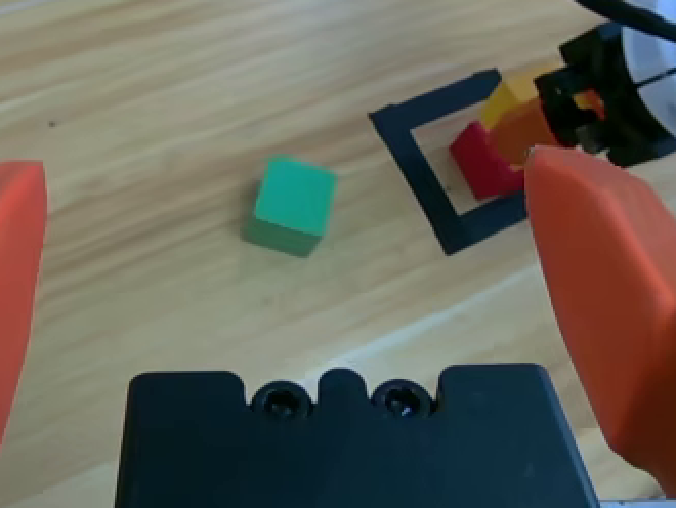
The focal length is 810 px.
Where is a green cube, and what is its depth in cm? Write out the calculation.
Position in the image: (293, 205)
Edge pixels: (277, 251), (307, 162)
Size in the image = √((307 − 277)² + (251 − 162)²) = 94 px
True size ≈ 5.5 cm
Distance = focal length × true size / size in the image = 810 × 5.5 / 94 = 47.4 cm
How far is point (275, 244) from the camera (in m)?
0.47
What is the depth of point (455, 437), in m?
0.07
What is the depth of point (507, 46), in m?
0.56
